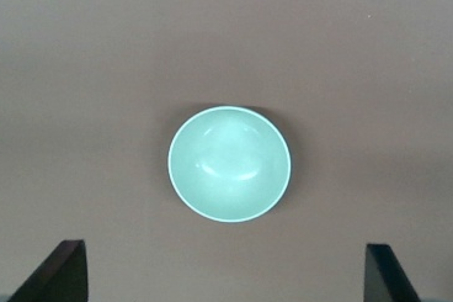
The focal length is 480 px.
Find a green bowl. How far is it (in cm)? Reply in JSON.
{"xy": [229, 159], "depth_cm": 57.6}
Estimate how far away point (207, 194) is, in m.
0.563
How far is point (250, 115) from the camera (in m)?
0.552
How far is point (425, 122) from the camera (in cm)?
56.1
